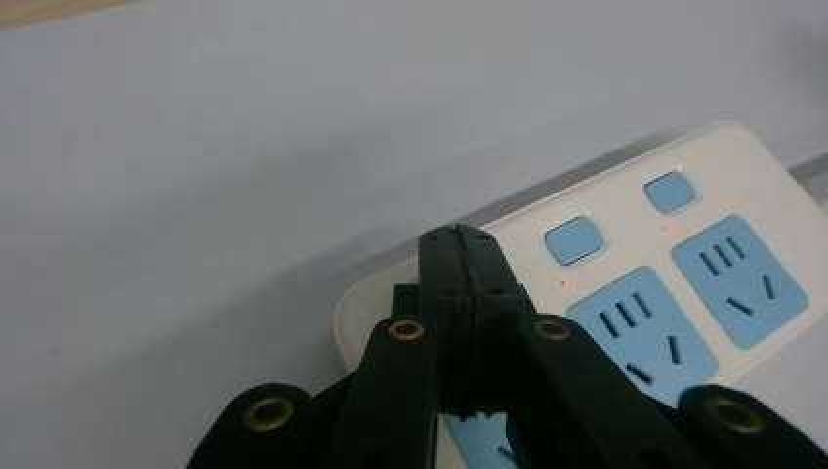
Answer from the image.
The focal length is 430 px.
Width across the blue switch at (x=573, y=239), please. Use centimetres.
1.1 centimeters
What's the distance to the blue switch at (x=573, y=239) from the camera position?
[1] 47.5 centimeters [2] 6.4 centimeters [3] 12.5 centimeters [4] 24.3 centimeters
3
What depth would a depth sensor at the camera report for the power strip at (x=670, y=251)?
[1] 12.8 centimeters [2] 6.9 centimeters
1
